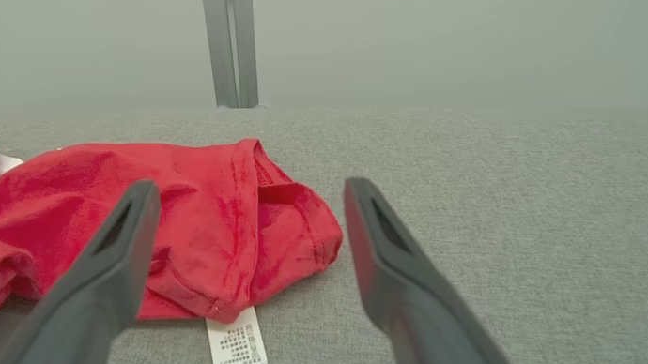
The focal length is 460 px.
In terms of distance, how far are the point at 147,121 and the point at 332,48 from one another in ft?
1.25

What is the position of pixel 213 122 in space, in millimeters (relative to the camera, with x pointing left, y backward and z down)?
(107, -441, -57)

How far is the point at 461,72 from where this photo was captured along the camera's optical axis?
2.495ft

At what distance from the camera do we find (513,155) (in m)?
0.39

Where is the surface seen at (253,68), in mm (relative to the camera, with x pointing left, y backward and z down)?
(117, -758, -187)

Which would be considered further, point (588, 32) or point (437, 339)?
point (588, 32)

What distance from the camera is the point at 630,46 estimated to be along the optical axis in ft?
2.42

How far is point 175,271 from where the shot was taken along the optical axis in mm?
225

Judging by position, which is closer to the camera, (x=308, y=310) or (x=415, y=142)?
(x=308, y=310)

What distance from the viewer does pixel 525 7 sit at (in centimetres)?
70.8

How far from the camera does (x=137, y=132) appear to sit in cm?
42.0

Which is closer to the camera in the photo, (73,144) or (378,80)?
(73,144)

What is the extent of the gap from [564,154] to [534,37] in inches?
15.92

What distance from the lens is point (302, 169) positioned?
364 millimetres

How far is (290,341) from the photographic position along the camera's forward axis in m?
0.24

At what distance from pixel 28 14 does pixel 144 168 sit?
65.3 cm

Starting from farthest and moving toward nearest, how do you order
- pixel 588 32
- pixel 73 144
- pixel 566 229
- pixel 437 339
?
pixel 588 32 > pixel 73 144 > pixel 566 229 > pixel 437 339

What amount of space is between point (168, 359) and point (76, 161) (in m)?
0.13

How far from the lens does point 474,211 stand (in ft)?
1.07

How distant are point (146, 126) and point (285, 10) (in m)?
0.36

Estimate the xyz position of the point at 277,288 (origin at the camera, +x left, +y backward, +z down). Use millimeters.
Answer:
(25, -245, 56)

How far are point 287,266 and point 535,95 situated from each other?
65.2 cm

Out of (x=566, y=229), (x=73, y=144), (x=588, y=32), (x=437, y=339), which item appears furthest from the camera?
(x=588, y=32)
